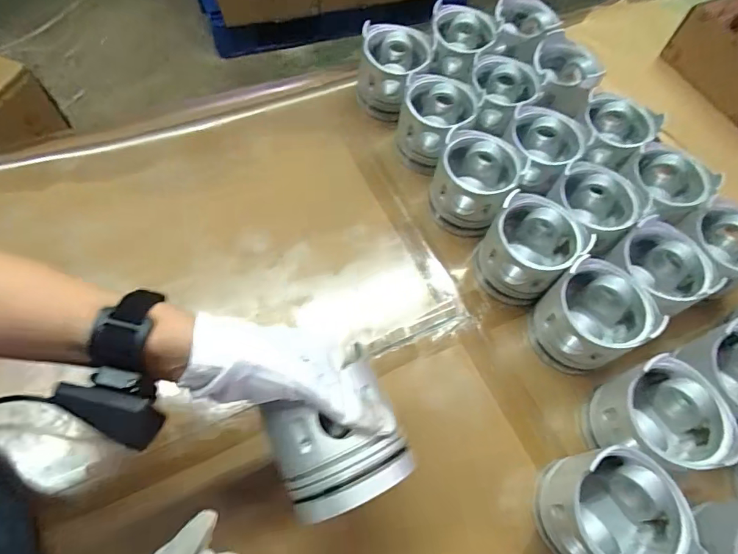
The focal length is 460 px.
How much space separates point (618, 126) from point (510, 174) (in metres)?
0.225

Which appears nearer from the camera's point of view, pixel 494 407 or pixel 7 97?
pixel 494 407

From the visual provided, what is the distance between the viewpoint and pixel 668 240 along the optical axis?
55.4 cm

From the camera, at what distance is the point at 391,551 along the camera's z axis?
1.442 ft

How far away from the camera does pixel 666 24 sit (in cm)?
83.2

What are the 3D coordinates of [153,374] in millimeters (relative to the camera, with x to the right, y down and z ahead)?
(-147, 67, 313)

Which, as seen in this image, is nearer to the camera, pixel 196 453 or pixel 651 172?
pixel 196 453

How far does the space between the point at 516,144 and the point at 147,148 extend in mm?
497

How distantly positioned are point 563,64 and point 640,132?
0.165 m

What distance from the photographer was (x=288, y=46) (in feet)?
7.131

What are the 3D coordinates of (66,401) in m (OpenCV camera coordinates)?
(-0.208, 0.086, 0.315)

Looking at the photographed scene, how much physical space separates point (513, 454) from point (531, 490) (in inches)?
1.48

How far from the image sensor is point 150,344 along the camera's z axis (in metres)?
0.305

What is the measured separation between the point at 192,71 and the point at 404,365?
2.227 metres

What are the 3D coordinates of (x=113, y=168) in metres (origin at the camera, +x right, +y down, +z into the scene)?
(-0.347, -0.148, 0.621)

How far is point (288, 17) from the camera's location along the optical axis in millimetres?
2012

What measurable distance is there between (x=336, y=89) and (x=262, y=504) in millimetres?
607

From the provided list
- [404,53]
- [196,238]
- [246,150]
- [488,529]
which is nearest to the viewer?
[488,529]

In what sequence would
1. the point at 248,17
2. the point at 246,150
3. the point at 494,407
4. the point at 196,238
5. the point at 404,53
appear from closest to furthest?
the point at 494,407, the point at 196,238, the point at 246,150, the point at 404,53, the point at 248,17

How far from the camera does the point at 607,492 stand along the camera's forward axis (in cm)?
45.4

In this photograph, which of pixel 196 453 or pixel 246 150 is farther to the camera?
pixel 246 150

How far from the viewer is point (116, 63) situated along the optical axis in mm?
2230

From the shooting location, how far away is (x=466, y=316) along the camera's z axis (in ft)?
1.862
